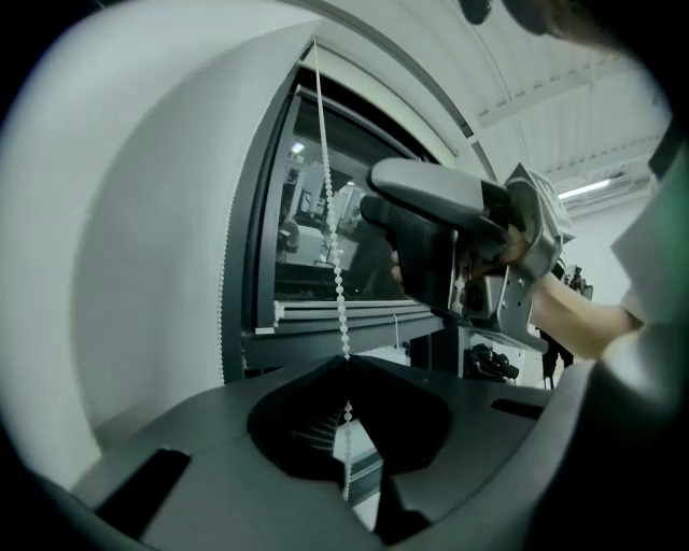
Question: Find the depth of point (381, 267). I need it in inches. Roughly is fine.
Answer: Looks like 18in.

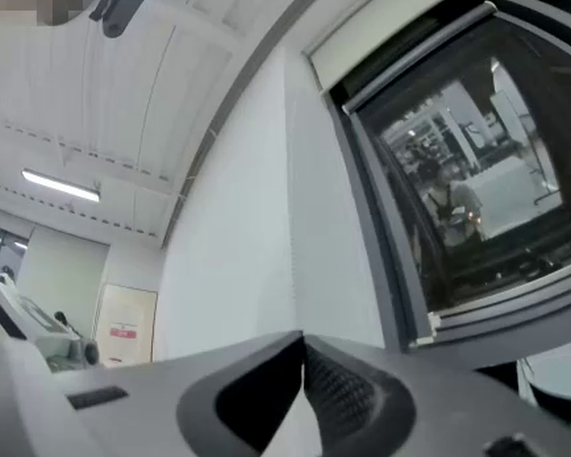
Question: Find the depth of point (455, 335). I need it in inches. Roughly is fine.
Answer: Looks like 10in.

